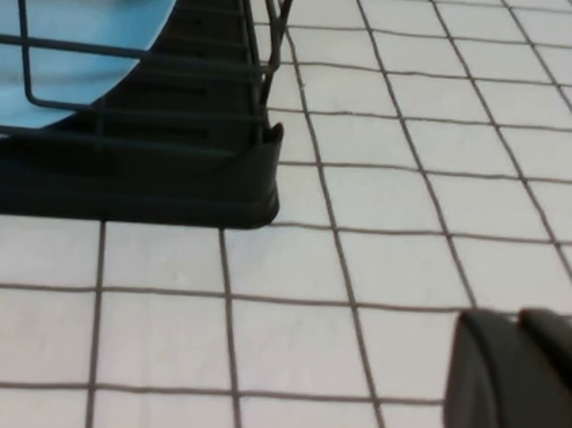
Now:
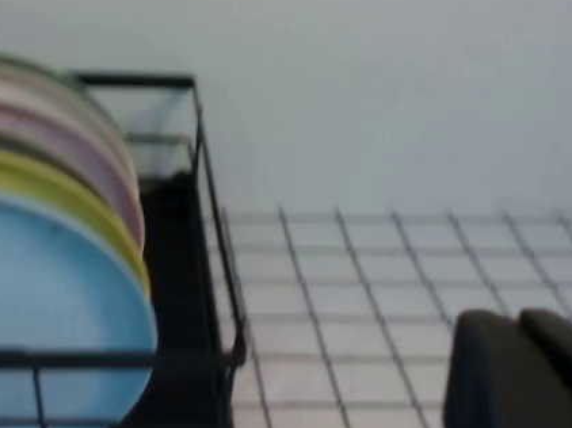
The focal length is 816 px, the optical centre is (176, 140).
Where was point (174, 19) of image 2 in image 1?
out of view
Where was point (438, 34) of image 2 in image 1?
out of view
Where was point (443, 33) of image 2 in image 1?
out of view
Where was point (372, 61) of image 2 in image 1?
out of view
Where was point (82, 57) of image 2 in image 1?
out of view
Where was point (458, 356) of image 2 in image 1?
on the gripper
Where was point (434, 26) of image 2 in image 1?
out of view
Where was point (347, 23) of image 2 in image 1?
out of view
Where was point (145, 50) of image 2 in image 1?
out of view
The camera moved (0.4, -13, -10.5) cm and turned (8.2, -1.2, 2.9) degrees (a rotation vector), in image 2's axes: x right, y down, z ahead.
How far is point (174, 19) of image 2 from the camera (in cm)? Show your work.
Same point in image 1: out of view, so can't triangulate
Depth by eye ≈ 56.2 cm
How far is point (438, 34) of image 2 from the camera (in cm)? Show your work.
Same point in image 1: out of view, so can't triangulate
Depth by eye ≈ 58.8 cm
